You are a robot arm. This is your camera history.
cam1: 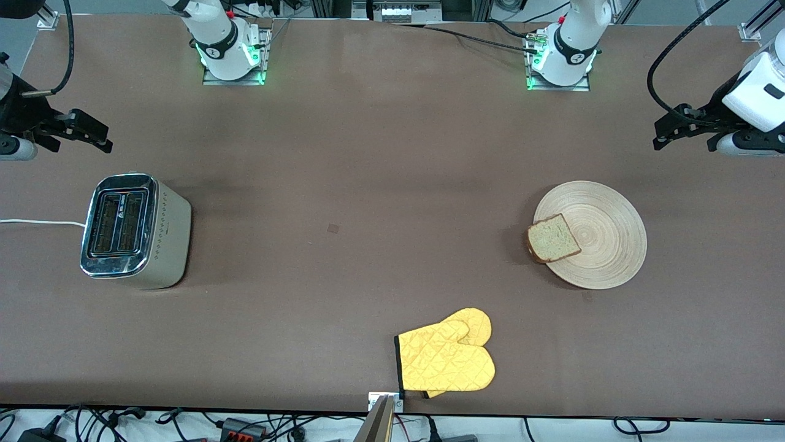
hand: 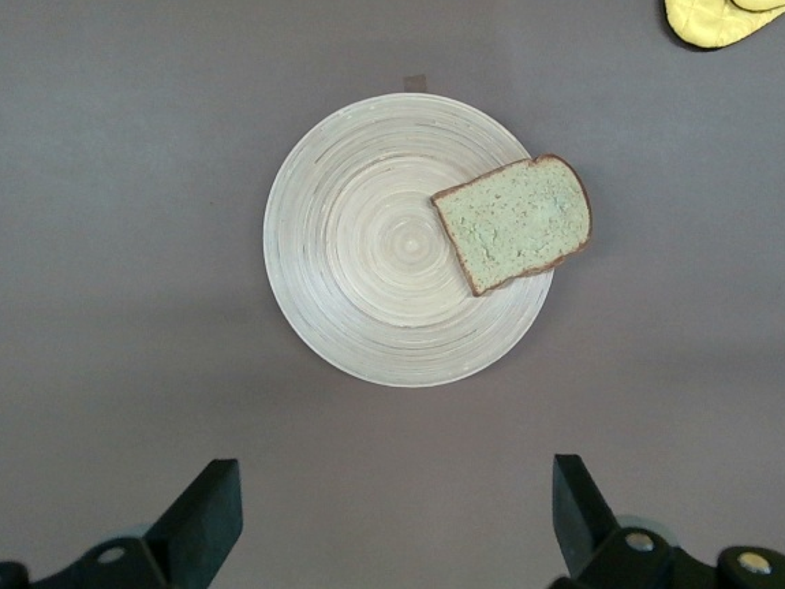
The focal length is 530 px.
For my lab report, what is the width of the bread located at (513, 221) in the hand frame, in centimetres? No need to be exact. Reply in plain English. roughly 14 cm
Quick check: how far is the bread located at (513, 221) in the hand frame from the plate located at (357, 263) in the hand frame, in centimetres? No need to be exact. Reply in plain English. It comes to 17 cm.
